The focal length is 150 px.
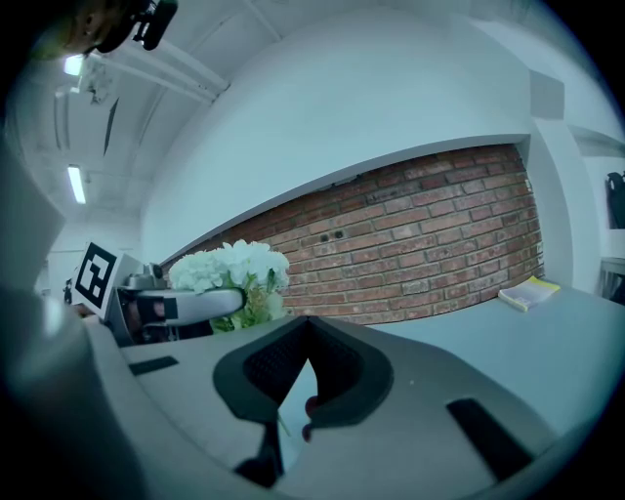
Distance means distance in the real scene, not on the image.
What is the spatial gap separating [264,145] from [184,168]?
115.6 centimetres

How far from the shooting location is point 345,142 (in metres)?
0.504

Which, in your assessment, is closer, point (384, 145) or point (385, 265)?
point (384, 145)

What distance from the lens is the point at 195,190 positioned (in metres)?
0.969

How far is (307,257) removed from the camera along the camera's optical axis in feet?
2.424

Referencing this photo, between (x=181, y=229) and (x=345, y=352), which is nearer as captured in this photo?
(x=345, y=352)

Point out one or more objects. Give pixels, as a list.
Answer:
- red petal (311, 402)

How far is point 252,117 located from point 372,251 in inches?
40.83

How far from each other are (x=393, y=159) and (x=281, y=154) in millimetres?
486

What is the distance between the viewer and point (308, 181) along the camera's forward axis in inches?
22.58

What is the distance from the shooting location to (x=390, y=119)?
426mm

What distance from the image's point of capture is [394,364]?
0.048 metres

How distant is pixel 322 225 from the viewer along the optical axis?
0.700m

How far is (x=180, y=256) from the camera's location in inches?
54.16

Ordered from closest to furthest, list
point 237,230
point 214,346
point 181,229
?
point 214,346, point 237,230, point 181,229

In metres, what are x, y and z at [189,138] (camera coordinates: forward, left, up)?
(1.109, 1.307, 1.161)

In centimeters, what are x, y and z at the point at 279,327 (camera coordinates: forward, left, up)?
(9.0, 2.1, -5.5)

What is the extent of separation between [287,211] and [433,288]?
30.93 inches
